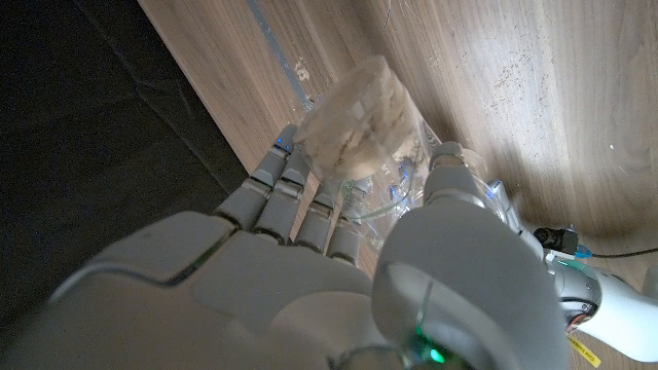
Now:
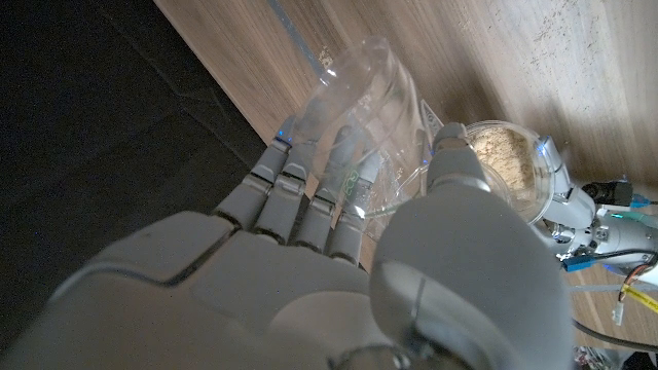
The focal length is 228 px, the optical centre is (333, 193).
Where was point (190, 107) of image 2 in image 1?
[150, 96]
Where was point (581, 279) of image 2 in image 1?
hidden
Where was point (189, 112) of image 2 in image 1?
[148, 101]
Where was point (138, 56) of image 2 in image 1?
[94, 31]
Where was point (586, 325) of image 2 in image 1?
hidden
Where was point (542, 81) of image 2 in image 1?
[499, 125]
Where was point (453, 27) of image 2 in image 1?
[425, 61]
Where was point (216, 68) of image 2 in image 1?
[186, 60]
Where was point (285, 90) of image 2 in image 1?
[257, 95]
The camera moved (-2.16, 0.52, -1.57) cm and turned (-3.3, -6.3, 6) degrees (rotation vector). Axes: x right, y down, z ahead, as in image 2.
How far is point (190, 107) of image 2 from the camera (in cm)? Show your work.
In image 1: (150, 96)
Lens distortion: small, but non-square pixels can throw off triangulation
Estimated depth: about 54.6 cm
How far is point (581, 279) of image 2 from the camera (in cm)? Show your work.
In image 1: hidden, so can't triangulate
Estimated depth: about 44.9 cm
